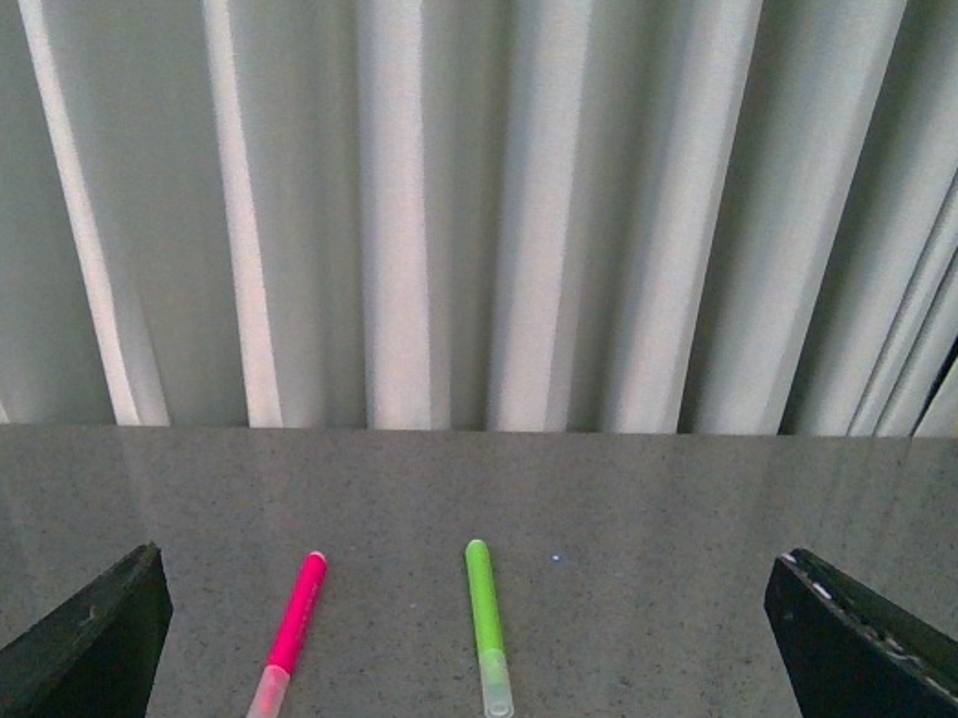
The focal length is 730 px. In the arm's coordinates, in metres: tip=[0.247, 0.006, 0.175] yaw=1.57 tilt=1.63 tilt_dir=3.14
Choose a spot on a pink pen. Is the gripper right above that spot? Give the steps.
Pink pen: pixel (292, 627)
Going straight down, the gripper lands: below the picture
Error right in the picture ≈ -0.076 m
Error up in the picture ≈ 0.252 m
Picture right, in the arm's axes = (cos(yaw), sin(yaw)) = (cos(1.57), sin(1.57)) = (0.001, 1.000)
Picture up, in the arm's axes = (-sin(yaw), cos(yaw)) = (-1.000, 0.001)
Move = error right × picture right + error up × picture up = -0.076 × (0.001, 1.000) + 0.252 × (-1.000, 0.001) = (-0.252, -0.076) m
Goal = tip + move = (0.247, 0.006) + (-0.252, -0.076) = (-0.005, -0.070) m
Length of the move = √((-0.252)² + (-0.076)²) = 0.263 m
Lined up (within 0.02 m)? 0.263 ≥ 0.02, so no
